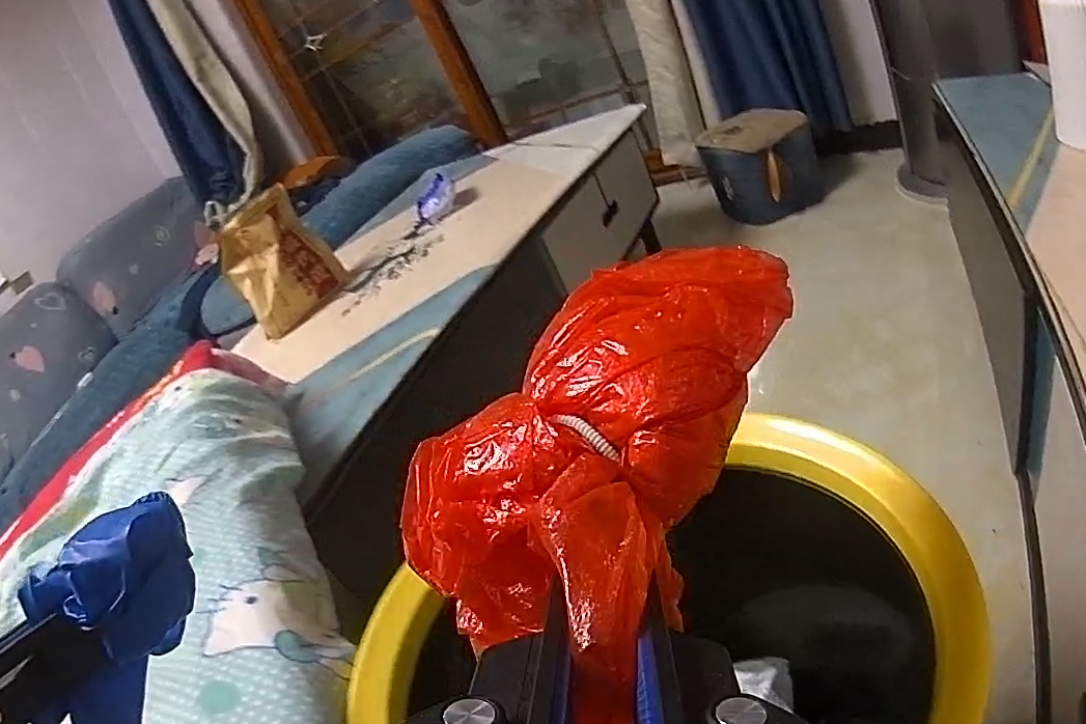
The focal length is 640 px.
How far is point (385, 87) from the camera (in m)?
2.29
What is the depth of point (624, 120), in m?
1.31
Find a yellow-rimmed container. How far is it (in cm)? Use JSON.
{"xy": [803, 505], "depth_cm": 30.3}
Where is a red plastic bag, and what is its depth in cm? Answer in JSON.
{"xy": [516, 500], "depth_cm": 12.2}
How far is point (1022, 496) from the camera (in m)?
0.62
